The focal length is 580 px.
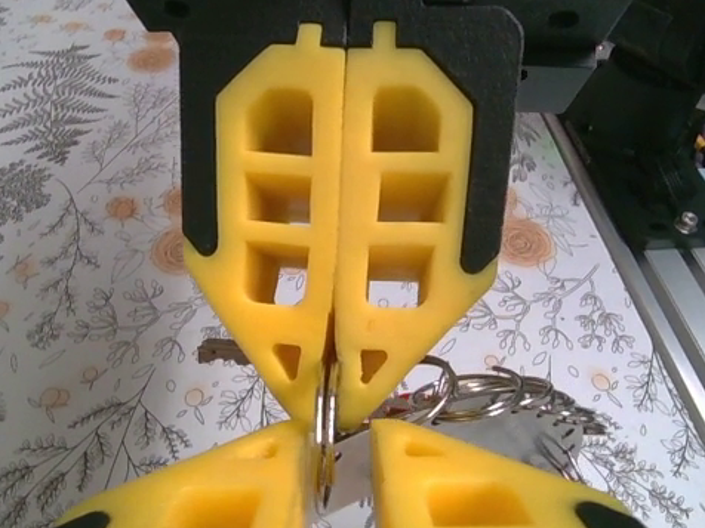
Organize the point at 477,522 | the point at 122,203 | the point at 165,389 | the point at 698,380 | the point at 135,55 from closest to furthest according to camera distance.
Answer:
the point at 477,522, the point at 165,389, the point at 698,380, the point at 122,203, the point at 135,55

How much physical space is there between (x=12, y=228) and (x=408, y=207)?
32.6 centimetres

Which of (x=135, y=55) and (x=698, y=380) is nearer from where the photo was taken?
(x=698, y=380)

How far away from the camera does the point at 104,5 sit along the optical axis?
1.716 ft

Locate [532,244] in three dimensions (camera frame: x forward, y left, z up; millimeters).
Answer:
(356, -109, 12)

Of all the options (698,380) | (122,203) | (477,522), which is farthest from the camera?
(122,203)

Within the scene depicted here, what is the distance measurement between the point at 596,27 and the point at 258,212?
79 mm

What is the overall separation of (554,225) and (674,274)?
0.073m

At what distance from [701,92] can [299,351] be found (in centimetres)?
35.4

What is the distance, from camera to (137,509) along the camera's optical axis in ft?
0.216

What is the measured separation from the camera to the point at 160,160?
1.274ft

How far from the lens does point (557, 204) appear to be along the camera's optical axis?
0.379 m

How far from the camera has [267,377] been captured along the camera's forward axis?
96 millimetres

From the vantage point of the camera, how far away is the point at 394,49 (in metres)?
0.086

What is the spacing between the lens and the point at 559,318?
1.055 feet

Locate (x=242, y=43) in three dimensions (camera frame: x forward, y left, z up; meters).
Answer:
(0.088, 0.017, 0.034)

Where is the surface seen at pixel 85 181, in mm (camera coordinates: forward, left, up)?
(372, 177, 55)

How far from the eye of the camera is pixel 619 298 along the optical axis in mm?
333

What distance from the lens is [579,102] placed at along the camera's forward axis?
1.378 feet

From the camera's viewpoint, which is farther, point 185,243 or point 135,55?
point 135,55

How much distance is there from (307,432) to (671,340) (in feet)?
0.943

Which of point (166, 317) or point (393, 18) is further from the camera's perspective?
point (166, 317)
